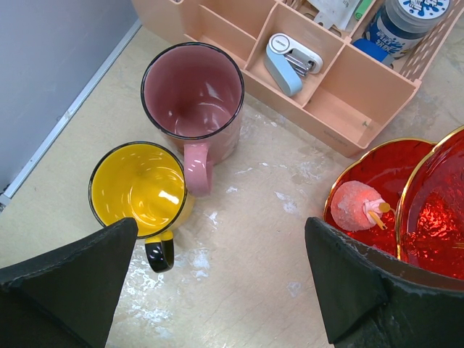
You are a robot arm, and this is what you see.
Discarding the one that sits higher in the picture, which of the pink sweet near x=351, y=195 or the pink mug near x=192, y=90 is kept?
The pink sweet

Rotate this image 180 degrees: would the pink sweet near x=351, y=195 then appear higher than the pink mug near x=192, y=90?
Yes

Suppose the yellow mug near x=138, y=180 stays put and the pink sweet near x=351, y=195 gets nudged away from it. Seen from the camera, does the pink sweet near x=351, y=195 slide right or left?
Right

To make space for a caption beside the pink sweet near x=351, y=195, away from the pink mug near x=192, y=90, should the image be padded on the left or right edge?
Right

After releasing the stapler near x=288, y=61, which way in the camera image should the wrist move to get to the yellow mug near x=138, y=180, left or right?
Left

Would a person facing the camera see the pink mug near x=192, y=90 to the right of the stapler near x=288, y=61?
Yes

